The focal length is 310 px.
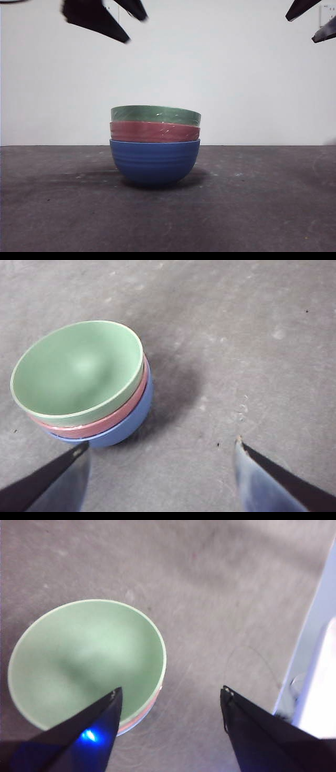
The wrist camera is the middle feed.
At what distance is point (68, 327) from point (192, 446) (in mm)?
214

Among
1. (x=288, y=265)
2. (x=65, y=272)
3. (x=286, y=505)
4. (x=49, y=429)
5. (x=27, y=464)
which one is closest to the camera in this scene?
(x=286, y=505)

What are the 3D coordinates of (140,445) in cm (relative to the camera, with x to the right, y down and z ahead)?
(-3.5, 7.6, 39.0)

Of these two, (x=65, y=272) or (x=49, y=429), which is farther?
(x=65, y=272)

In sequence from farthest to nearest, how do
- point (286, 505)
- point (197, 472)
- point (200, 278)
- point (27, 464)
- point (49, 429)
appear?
1. point (200, 278)
2. point (27, 464)
3. point (197, 472)
4. point (49, 429)
5. point (286, 505)

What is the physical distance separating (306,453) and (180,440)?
14.2cm

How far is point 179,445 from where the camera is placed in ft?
1.24

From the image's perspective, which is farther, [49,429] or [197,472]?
[197,472]

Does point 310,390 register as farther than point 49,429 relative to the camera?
Yes

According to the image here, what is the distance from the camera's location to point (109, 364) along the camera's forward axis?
42.4cm

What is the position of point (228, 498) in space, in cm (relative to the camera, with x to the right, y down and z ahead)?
(6.4, 12.1, 33.0)

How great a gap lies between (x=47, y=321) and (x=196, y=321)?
0.971ft

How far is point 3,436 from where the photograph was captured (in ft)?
1.49

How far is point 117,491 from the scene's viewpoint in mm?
364

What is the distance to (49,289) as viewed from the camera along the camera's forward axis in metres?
0.66

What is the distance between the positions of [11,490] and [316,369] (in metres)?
0.38

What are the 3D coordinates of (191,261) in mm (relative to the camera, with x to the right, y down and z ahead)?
(44, -237, 588)

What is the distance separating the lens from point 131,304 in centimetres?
56.0

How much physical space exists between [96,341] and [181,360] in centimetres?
12.7

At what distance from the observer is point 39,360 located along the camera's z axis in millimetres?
384

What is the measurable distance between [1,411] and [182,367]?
0.30 metres

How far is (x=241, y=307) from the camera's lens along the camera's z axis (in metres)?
0.48

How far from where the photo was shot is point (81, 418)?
0.987ft
